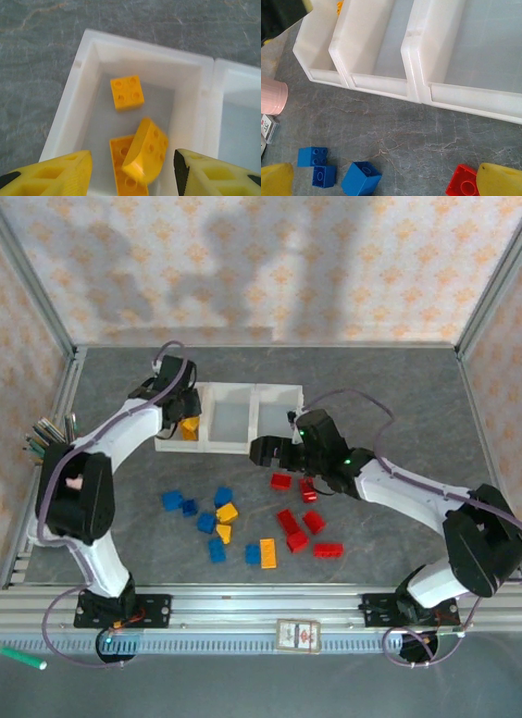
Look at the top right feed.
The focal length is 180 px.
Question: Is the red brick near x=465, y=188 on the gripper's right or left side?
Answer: right

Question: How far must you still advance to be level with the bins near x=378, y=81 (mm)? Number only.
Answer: 150

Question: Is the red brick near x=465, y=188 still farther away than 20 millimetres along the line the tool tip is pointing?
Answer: Yes.

